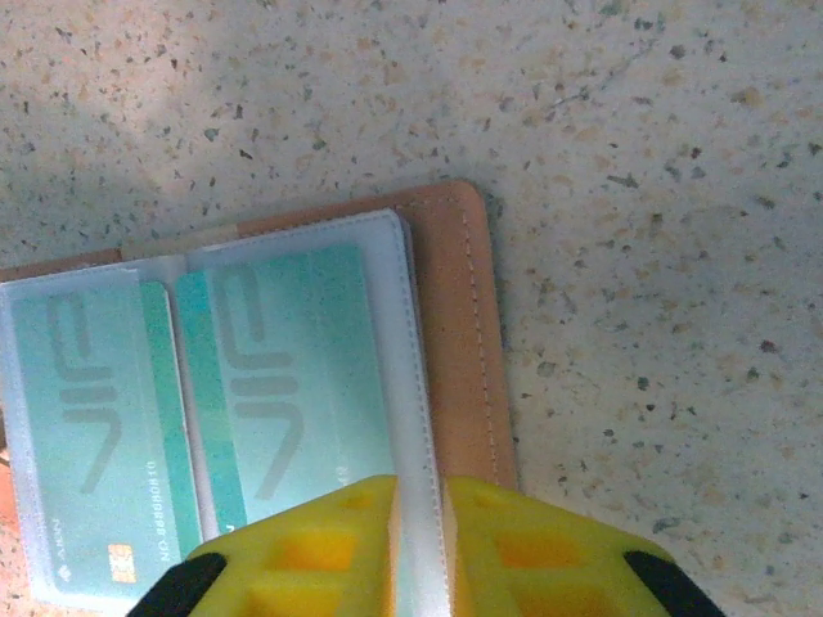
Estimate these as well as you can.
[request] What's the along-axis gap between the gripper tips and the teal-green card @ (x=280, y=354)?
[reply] roughly 0.027 metres
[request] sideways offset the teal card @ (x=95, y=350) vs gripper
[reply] left: 0.086 metres
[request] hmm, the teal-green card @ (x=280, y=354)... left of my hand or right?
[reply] left
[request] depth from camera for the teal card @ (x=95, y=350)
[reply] roughly 0.133 metres
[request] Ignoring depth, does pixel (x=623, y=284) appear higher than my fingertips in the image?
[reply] yes
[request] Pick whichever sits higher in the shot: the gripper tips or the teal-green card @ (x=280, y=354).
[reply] the teal-green card @ (x=280, y=354)
